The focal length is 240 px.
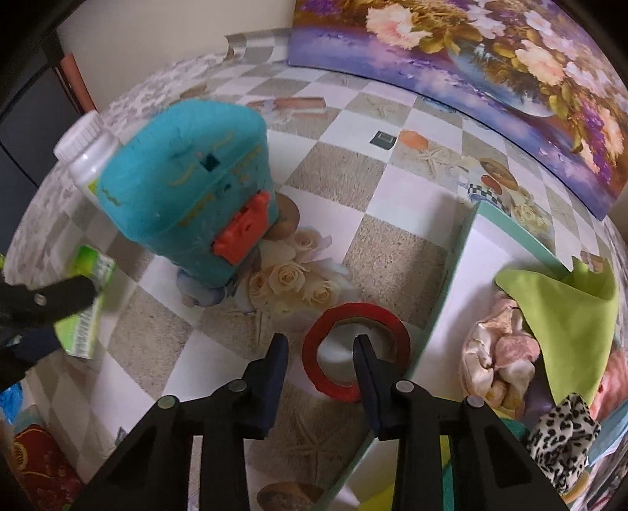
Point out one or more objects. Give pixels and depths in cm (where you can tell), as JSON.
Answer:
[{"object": "green cloth", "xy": [565, 314]}, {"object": "teal toy case", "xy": [188, 196], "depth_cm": 7.6}, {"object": "mint-rimmed tray", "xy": [451, 283], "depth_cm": 11.5}, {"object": "flower painting", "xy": [490, 59]}, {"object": "leopard-print scrunchie", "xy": [561, 432]}, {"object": "red tape ring", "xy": [310, 350]}]

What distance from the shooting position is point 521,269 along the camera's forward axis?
14.6cm

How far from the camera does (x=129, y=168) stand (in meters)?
0.076

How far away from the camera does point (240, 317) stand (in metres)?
0.143

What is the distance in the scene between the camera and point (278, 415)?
0.398 feet

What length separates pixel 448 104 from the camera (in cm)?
23.0

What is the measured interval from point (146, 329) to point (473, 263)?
24.0cm

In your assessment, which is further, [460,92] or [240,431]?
[460,92]

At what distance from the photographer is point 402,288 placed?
0.485ft

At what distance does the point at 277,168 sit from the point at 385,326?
0.487ft

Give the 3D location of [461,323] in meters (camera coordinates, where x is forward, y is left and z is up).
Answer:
(0.136, -0.094, -0.030)

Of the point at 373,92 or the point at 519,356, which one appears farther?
the point at 373,92

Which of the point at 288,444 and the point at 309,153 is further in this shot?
the point at 309,153

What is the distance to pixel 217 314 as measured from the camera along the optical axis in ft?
0.469

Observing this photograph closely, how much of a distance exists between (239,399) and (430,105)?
1.162 ft

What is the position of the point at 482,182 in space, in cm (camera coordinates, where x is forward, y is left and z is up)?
(18.2, -15.9, 9.1)

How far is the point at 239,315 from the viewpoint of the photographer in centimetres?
14.3

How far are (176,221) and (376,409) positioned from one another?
3.73 inches
